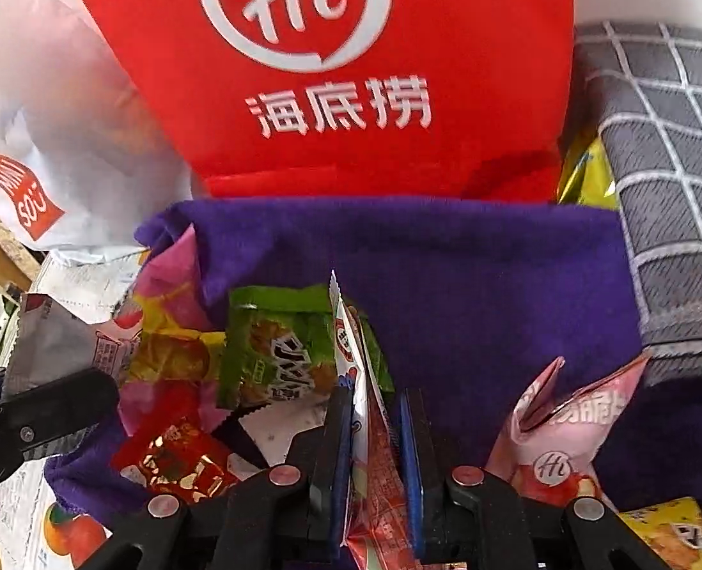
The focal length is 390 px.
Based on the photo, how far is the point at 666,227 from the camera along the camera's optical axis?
0.423 feet

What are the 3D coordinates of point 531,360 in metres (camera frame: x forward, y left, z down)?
(0.168, -0.084, 0.035)

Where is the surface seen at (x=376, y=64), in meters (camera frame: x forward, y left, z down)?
(0.152, -0.010, -0.096)

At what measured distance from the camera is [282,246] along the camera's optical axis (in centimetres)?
24.1

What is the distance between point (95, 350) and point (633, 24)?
34.6 centimetres

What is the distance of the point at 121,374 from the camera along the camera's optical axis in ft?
0.430

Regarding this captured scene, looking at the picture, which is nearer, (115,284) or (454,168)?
(454,168)

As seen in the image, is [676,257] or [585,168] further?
[585,168]

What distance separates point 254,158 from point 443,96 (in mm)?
118

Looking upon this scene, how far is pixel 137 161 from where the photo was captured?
9.52 inches

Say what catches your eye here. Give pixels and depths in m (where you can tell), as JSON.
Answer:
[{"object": "green snack packet", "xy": [273, 356], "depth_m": 0.157}, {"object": "small red packet", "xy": [177, 455], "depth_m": 0.153}, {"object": "pink packet", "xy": [567, 427], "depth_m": 0.100}, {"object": "yellow snack bag", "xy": [682, 554]}, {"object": "thin white-and-red packet", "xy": [369, 471], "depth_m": 0.103}]

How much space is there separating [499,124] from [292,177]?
12.2 centimetres

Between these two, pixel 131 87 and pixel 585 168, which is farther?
pixel 131 87

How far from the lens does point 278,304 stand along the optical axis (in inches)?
5.93

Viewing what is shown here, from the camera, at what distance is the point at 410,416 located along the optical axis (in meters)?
0.102

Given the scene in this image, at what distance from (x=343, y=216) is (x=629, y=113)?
0.564 ft

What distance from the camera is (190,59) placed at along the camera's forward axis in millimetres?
165

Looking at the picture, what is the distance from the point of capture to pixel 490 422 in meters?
0.159
